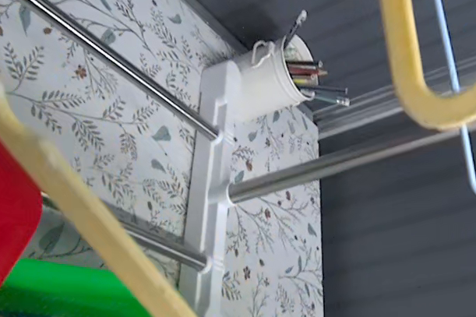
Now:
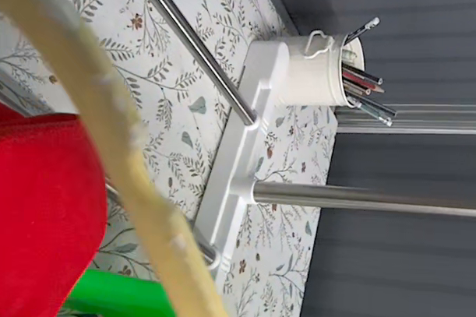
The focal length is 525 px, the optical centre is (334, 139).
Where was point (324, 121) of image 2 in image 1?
[302, 128]
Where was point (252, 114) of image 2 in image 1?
[215, 129]
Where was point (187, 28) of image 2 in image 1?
[129, 67]
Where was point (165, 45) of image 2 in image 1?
[114, 87]
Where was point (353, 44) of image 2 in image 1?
[293, 41]
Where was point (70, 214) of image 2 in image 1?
out of view
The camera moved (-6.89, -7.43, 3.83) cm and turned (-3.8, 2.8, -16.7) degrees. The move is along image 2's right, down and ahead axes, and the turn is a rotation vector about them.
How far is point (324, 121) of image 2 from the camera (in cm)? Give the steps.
In image 1: (302, 128)
Lens distortion: small
Without the rotation = (302, 128) rotated by (3.8, -2.8, 16.7) degrees = (286, 81)
Shift in y = 81 - 121 = -40 px
Pixels from centre = 81 - 139 = -58 px
Depth = (focal length * move down - pixels from centre * move ahead) / shift = (525 * (-7.43) - (-58) * 3.83) / (-40) = (-3900.75 - (-222.14)) / (-40) = -3678.61 / (-40) = 92.0 cm
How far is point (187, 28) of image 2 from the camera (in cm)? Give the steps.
In image 1: (129, 67)
Lens distortion: small, but non-square pixels can throw off triangulation
Estimated depth ≈ 48.4 cm
